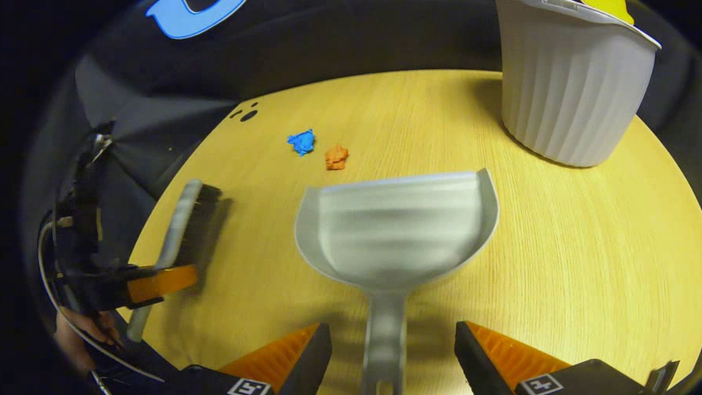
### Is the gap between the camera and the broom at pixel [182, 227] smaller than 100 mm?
No

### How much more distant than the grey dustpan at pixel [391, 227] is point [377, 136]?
119 mm

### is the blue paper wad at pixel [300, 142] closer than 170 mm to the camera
No

